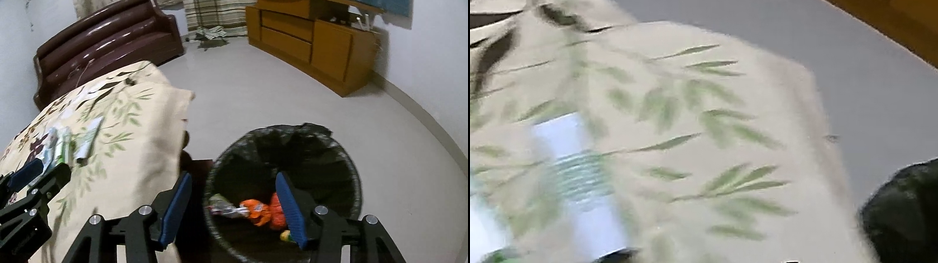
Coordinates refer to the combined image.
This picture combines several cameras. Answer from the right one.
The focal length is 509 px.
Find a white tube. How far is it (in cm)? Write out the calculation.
Position in the image: (587, 197)
Opposite edges: (561, 198), (607, 181)
Apparent size = sqrt((607 - 561)^2 + (198 - 181)^2) = 49 px
Actual size: about 2.0 cm
Depth = focal length * actual size / apparent size = 509 * 2.0 / 49 = 20.8 cm
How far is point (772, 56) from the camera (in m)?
0.299
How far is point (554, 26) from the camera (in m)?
0.352
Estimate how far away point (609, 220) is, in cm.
18.6
